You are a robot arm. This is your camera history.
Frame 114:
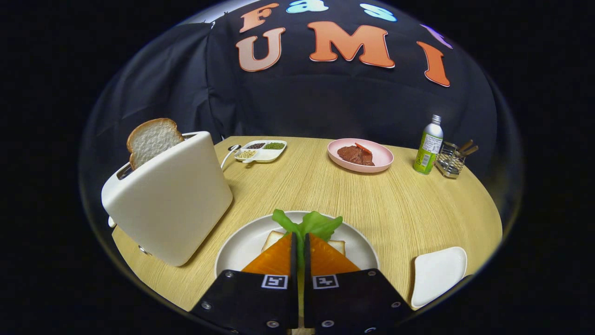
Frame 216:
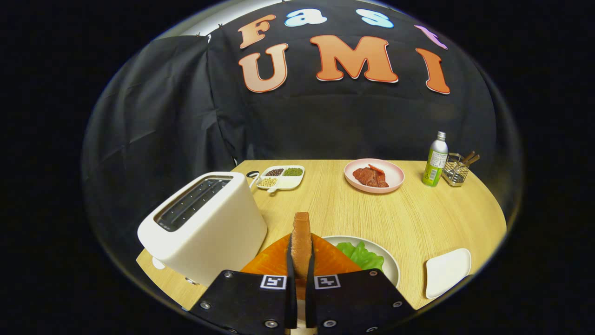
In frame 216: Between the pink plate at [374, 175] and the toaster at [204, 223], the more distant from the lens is the pink plate.
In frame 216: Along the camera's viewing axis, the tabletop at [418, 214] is 28.9 centimeters out.
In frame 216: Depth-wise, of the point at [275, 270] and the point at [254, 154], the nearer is the point at [275, 270].
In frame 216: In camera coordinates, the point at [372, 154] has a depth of 67.6 centimeters.
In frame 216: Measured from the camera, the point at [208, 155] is 78.0 centimeters away.
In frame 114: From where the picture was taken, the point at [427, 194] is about 27.7 centimeters away.
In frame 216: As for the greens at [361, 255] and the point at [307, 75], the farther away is the point at [307, 75].
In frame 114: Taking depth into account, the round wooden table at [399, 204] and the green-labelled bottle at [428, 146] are 22.3 centimeters apart.
